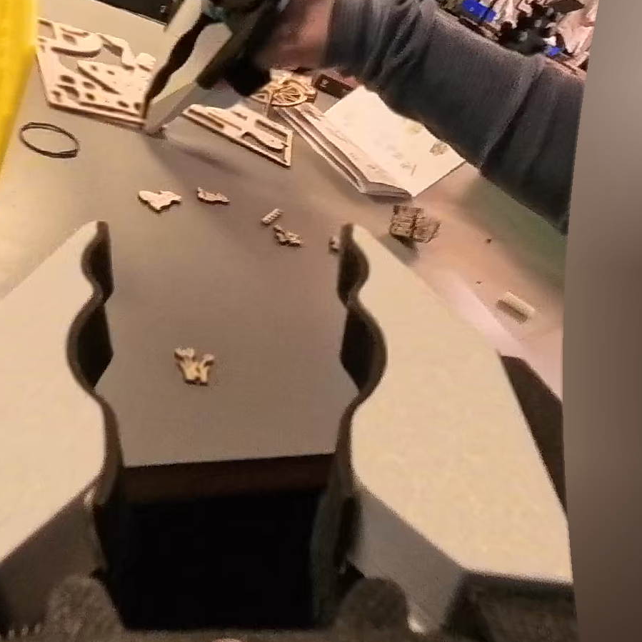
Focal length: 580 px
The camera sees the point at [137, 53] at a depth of 52.9 cm.
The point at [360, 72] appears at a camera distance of 41.9 cm.
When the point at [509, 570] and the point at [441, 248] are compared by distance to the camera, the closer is the point at [509, 570].
